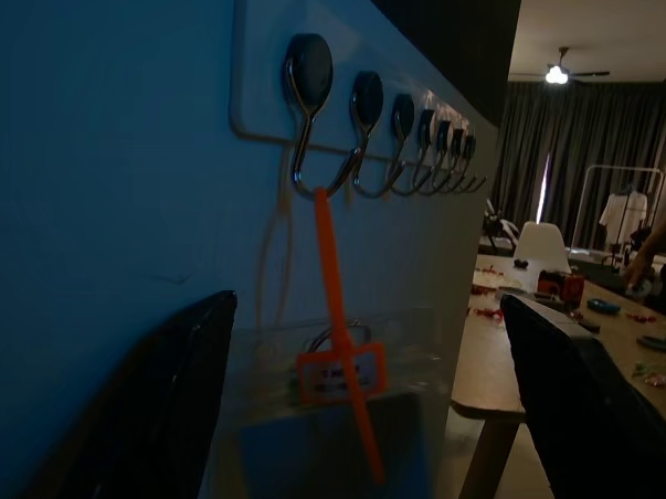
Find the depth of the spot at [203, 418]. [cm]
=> 8.1 centimetres
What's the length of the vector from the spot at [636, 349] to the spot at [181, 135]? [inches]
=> 39.2 inches
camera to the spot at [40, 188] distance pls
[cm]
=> 7.1 centimetres
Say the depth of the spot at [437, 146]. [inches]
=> 10.6 inches
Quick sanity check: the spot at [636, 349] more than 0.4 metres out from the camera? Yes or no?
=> yes
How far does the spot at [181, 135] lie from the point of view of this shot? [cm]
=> 9.4 centimetres
